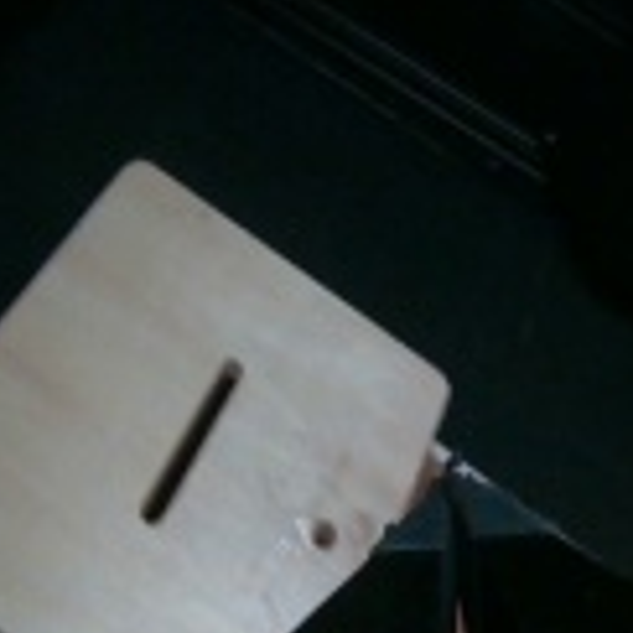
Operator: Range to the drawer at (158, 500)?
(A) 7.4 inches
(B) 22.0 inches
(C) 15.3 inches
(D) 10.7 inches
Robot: D
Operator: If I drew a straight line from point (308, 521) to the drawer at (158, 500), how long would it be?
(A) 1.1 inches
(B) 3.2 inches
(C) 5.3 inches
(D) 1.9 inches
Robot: D
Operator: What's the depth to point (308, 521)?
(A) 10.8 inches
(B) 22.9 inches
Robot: A
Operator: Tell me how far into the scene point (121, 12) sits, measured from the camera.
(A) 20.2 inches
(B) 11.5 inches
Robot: A
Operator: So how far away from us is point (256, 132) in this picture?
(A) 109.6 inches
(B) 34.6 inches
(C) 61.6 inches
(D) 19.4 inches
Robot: D
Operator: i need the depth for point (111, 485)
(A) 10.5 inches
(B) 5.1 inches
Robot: A
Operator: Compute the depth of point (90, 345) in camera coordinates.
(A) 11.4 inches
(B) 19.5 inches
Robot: A
